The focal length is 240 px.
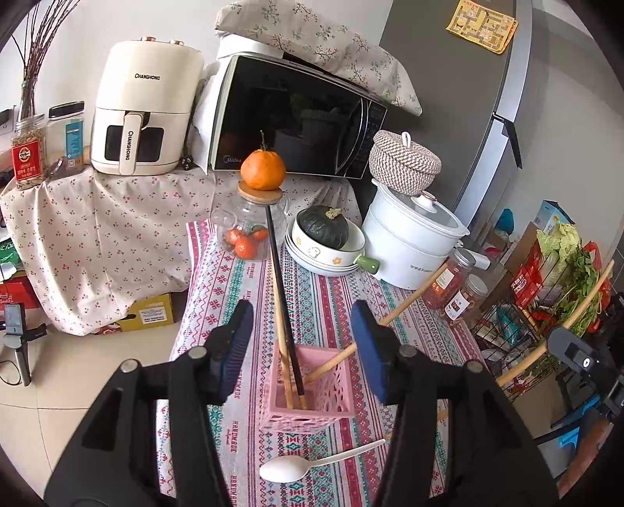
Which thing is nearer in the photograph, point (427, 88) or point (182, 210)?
point (182, 210)

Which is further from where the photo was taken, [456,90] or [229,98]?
[456,90]

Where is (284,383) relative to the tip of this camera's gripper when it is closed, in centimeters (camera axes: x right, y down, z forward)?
(-1.7, 10.6, 8.5)

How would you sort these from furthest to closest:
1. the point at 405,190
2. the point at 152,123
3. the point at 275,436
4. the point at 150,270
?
the point at 150,270
the point at 405,190
the point at 152,123
the point at 275,436

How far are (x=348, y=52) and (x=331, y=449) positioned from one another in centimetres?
69.6

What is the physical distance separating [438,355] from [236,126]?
58.8cm

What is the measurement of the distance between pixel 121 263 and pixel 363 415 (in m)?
0.590

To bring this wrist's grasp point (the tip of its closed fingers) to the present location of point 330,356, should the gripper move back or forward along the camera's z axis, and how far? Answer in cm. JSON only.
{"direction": "forward", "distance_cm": 9.5}

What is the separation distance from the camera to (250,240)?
1.456 ft

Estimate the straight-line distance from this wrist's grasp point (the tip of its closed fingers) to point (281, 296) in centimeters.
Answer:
7.8

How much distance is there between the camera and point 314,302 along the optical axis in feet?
1.333

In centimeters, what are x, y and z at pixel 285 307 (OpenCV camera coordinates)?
(-1.4, 5.5, 20.6)

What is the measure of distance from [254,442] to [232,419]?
38mm

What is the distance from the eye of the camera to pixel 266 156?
38.0cm

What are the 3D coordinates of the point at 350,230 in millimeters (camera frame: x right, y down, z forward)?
(105, -32, 511)

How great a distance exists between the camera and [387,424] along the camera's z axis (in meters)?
0.244

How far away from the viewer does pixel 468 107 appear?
0.506 meters

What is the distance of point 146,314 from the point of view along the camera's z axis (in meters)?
0.516

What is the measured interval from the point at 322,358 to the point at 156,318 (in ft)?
1.732

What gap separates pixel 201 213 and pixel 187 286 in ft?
0.695

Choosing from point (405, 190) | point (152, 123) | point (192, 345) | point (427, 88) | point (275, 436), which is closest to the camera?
point (275, 436)

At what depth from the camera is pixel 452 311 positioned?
42.8cm

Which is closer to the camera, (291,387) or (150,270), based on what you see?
(291,387)

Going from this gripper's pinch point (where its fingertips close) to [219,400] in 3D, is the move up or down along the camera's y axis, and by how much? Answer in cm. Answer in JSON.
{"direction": "down", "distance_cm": 2.0}

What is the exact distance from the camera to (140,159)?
383mm

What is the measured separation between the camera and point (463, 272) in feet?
1.375

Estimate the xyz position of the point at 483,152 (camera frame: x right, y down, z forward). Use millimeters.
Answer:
(530, -270, 508)
